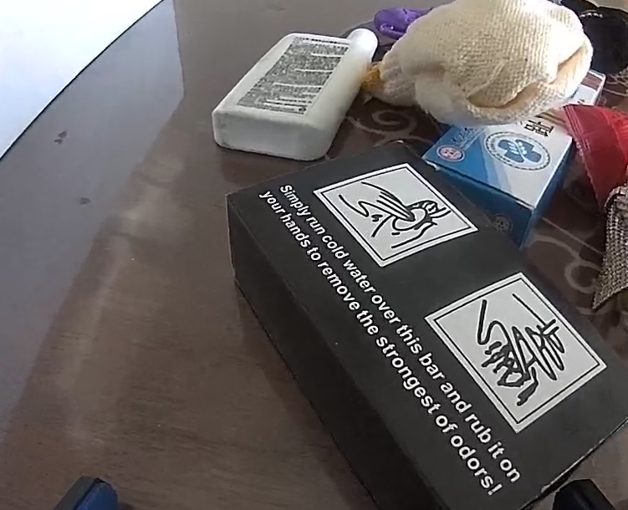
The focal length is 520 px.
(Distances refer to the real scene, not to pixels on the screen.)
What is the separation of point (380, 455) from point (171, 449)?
0.06 meters

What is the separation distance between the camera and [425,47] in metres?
0.15

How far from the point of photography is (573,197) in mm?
192

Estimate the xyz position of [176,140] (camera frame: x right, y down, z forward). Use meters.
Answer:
(-0.058, -0.049, 0.210)

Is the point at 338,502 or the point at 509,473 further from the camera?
the point at 338,502

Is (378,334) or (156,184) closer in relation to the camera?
(378,334)

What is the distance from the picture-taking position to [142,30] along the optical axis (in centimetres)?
30.4

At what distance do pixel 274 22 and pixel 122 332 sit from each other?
0.24m

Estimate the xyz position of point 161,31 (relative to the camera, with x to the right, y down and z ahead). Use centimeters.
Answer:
(-9.7, -14.7, 30.2)

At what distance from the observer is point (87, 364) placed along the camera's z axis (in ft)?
0.45

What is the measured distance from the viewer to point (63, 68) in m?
0.25

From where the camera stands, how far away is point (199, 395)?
13.0cm

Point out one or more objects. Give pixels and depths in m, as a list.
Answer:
- black box (429, 333): 0.103 m

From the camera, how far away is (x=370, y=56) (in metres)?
0.24

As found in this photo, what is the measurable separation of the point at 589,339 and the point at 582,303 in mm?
57

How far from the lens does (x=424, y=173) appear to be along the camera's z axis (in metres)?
0.14

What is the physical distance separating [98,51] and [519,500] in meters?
0.31

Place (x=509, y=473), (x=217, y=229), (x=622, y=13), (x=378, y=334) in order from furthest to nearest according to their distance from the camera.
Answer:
(x=622, y=13)
(x=217, y=229)
(x=378, y=334)
(x=509, y=473)
